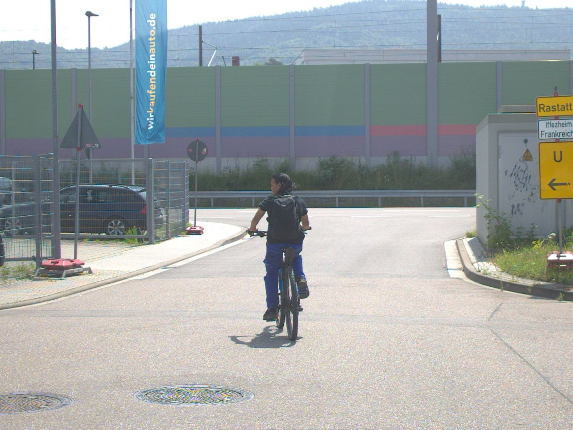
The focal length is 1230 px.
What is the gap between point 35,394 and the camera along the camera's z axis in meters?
8.72

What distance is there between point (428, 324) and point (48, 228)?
9880 mm

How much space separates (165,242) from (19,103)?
35552mm

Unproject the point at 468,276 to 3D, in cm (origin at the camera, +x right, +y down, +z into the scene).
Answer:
(315, 106, 2122)

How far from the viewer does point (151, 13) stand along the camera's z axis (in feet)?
140

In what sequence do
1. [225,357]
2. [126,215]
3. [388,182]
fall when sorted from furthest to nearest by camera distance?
[388,182], [126,215], [225,357]

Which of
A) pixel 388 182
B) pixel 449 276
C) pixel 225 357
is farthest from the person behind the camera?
pixel 388 182

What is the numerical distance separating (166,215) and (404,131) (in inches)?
1212

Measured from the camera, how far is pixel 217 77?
61793 mm

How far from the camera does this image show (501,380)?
9.73 metres

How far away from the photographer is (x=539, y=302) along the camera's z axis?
16.6 m

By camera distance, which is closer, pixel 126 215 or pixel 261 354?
pixel 261 354

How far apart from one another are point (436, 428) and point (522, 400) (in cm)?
138

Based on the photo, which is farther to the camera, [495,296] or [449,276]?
[449,276]

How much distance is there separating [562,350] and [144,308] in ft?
19.3

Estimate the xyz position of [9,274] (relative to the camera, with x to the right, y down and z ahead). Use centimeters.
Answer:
(-442, 94, 1964)

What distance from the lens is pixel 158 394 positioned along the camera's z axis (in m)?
8.81

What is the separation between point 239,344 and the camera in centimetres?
1163

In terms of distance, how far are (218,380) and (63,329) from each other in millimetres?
4219

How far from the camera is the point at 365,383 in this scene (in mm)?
9368

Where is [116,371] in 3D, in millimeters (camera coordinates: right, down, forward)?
(-1357, 1244, 9838)

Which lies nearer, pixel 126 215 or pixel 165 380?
pixel 165 380

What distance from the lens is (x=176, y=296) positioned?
17.3m
